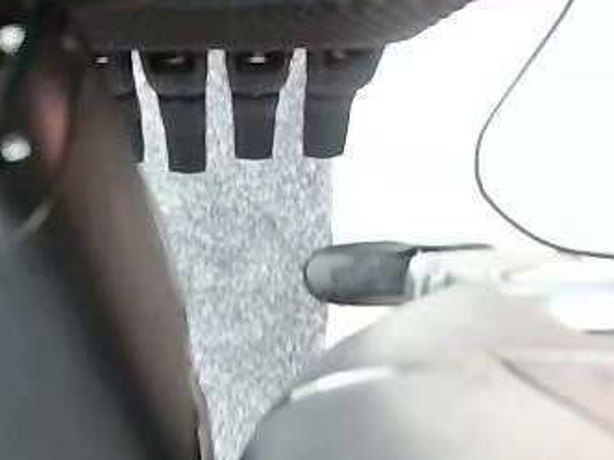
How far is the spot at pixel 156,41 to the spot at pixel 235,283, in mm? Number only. 553
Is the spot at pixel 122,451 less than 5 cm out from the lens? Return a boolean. false
